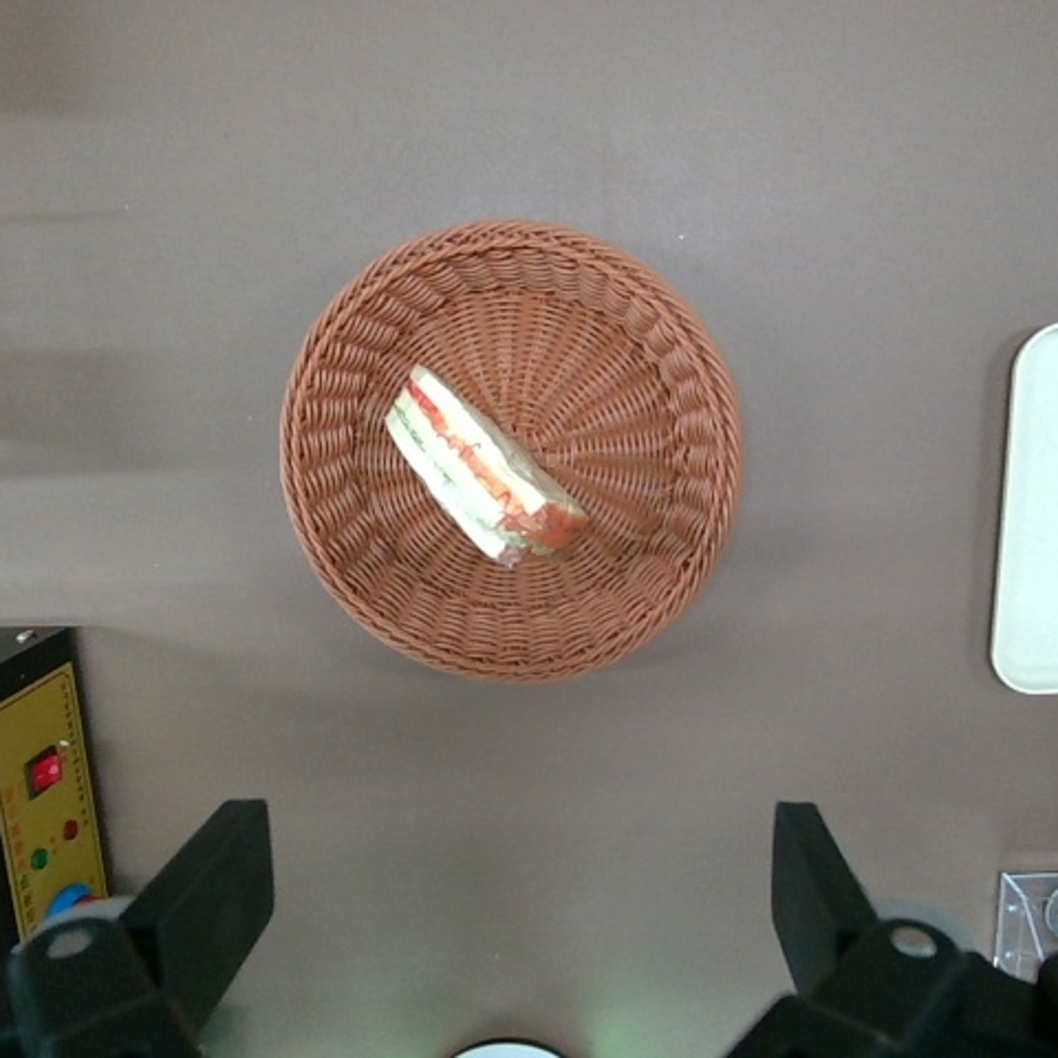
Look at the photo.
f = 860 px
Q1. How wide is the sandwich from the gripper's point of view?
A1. 5.6 centimeters.

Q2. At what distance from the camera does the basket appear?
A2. 57.2 centimeters.

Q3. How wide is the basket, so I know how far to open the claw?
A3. 29.1 centimeters.

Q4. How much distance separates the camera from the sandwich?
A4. 49.5 centimeters.

